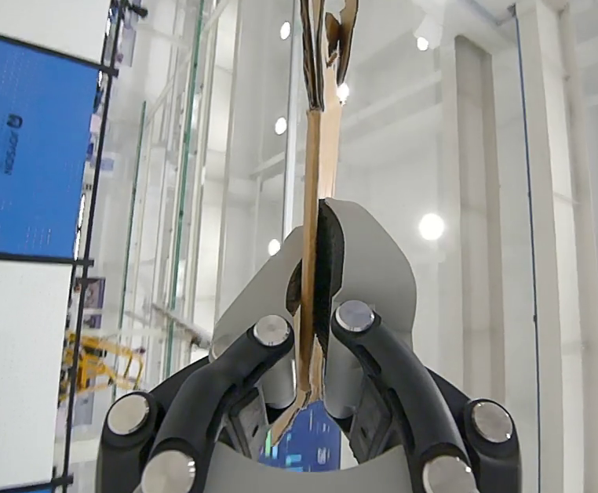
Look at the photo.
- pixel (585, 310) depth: 9.4ft
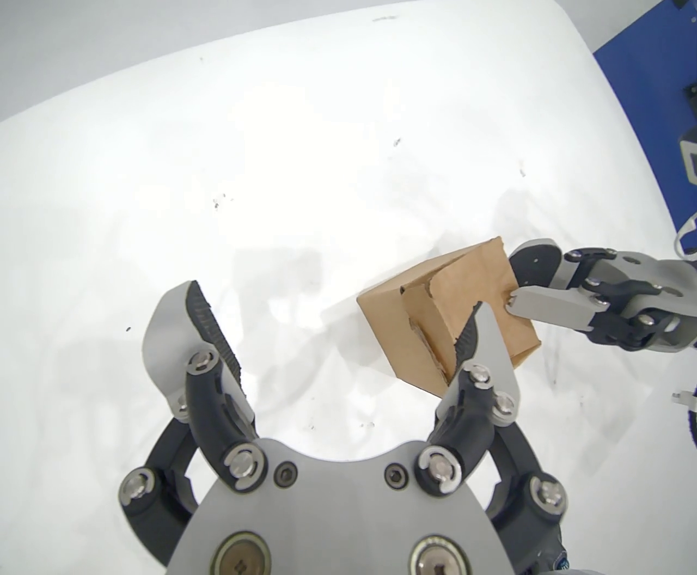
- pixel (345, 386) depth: 0.7ft
